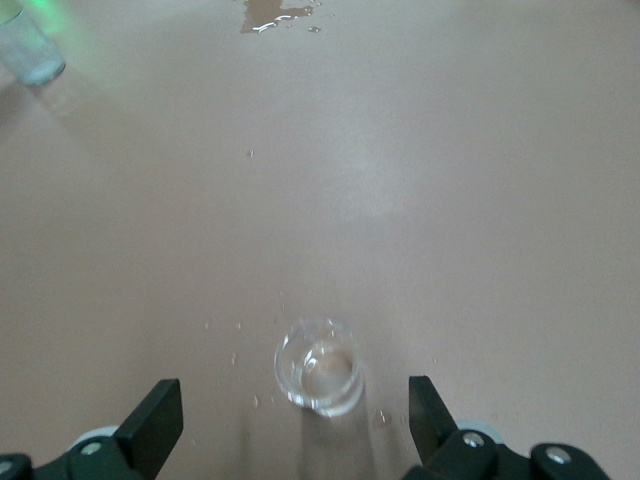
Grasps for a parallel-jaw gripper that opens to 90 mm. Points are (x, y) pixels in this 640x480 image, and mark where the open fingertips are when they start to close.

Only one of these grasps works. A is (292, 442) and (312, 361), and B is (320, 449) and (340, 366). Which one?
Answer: A

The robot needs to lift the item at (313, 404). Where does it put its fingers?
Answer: [[290, 441], [315, 361]]

